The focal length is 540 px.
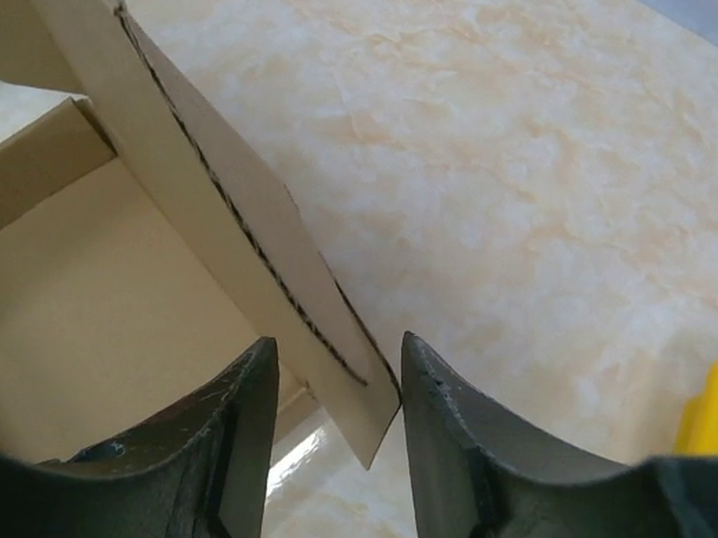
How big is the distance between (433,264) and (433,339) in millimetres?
52

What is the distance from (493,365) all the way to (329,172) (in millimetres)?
181

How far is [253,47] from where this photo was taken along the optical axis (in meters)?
0.452

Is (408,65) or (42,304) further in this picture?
(408,65)

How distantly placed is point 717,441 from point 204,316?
0.303 m

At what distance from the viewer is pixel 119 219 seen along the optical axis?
0.398m

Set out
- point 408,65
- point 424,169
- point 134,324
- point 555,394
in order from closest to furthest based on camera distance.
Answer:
1. point 555,394
2. point 134,324
3. point 424,169
4. point 408,65

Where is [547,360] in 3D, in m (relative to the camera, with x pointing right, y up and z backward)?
(0.119, -0.058, -0.344)

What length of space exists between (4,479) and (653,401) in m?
0.367

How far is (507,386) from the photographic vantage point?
340mm

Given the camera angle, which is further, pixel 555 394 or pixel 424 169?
pixel 424 169

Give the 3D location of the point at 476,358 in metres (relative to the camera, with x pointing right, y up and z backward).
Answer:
(0.075, -0.058, -0.347)

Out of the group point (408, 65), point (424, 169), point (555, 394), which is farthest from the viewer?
point (408, 65)

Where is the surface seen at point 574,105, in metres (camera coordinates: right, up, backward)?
(0.164, 0.124, -0.413)

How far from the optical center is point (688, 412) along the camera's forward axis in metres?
0.321

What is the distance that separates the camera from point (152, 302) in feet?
1.222

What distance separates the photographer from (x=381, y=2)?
0.462 meters

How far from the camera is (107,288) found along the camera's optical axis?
1.241ft

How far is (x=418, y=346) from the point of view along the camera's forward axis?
0.136 meters

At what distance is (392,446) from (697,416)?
0.544 ft

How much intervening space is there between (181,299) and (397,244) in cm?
15.4

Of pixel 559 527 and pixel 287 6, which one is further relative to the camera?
pixel 287 6

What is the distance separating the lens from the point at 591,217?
14.90 inches
